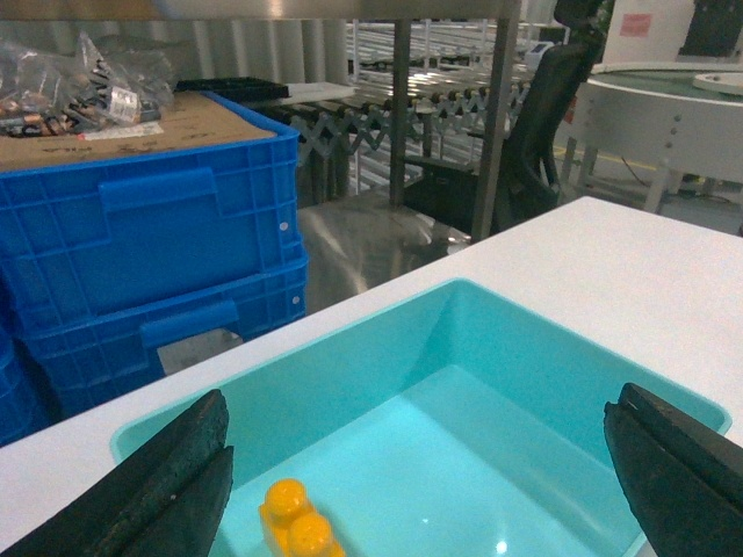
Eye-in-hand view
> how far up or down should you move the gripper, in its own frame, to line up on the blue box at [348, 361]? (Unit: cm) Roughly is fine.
The gripper should go 18 cm down.
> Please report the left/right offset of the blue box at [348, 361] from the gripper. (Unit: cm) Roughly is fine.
For the blue box at [348, 361]: 3 cm left.
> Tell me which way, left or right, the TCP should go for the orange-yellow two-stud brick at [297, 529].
Left.
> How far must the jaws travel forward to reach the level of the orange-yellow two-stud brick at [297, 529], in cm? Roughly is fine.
9 cm from the fingertips.
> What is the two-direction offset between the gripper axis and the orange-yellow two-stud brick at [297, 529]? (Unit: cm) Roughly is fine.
Move 6 cm left and 19 cm down.
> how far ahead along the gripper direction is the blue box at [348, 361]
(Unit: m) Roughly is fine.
Approx. 0.23 m.
